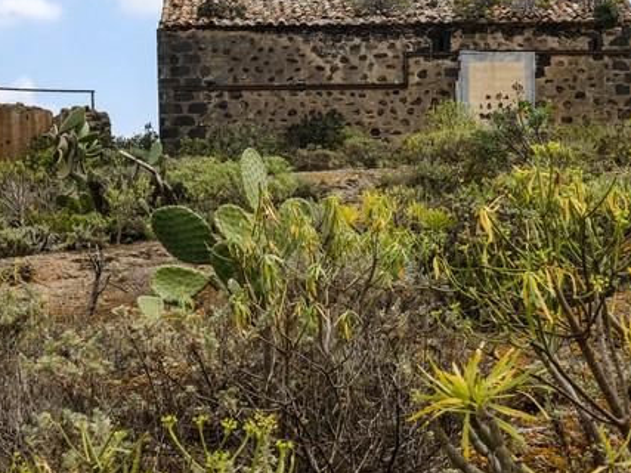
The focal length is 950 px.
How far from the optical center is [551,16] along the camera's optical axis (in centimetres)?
2112

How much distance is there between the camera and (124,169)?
40.6 ft

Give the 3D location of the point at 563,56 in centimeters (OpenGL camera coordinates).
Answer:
(554, 401, -2103)

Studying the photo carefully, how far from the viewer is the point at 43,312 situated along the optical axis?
484 cm

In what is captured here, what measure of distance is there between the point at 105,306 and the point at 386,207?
2672 mm

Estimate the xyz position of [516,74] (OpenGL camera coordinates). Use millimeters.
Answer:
(4481, 3609, -21004)

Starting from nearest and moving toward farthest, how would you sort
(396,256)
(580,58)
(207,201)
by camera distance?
1. (396,256)
2. (207,201)
3. (580,58)

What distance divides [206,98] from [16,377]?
17513 mm

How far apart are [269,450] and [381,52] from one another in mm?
18827

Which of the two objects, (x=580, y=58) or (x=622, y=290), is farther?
(x=580, y=58)

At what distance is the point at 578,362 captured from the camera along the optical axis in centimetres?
393

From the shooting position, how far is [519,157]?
12.5 metres

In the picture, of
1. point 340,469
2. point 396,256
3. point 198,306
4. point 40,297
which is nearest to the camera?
point 340,469

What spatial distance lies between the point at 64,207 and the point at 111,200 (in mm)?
572

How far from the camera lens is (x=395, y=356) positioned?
3418 millimetres

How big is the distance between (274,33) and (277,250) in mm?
17765

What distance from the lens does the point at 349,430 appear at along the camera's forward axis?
9.38 ft

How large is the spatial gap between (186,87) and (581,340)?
18729mm

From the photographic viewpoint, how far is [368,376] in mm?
3168

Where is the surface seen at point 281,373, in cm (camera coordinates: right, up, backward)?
(-11, -44, -307)

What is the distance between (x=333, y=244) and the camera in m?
4.15

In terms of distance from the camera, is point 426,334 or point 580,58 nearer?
point 426,334
